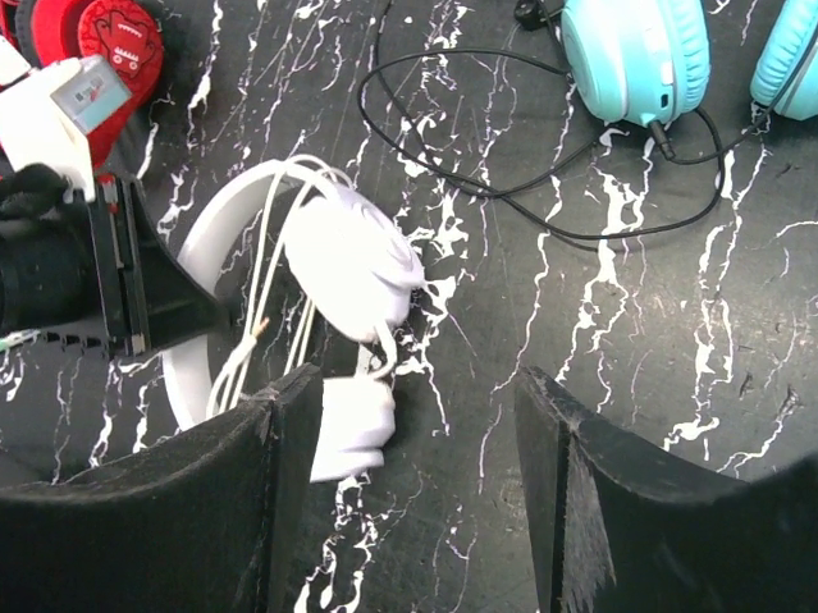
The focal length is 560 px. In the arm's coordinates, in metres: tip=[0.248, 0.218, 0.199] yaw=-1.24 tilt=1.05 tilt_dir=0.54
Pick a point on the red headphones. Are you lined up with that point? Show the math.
Red headphones: at (60, 30)
Going straight down, the gripper lands at: (532, 382)
Error right in the image ≈ -0.284 m
Error up in the image ≈ 0.229 m
Image right, in the arm's axes = (cos(yaw), sin(yaw)) = (cos(-1.24), sin(-1.24)) = (0.325, -0.946)
Image up, in the arm's axes = (-sin(yaw), cos(yaw)) = (0.946, 0.325)
Move = error right * image right + error up * image up = -0.284 * (0.325, -0.946) + 0.229 * (0.946, 0.325) = (0.124, 0.343) m
Goal = tip + move = (0.248, 0.218) + (0.124, 0.343) = (0.372, 0.561) m
Distance to move = sqrt(0.124^2 + 0.343^2) = 0.365 m
Lined up (within 0.02 m)? 0.365 >= 0.02, so no
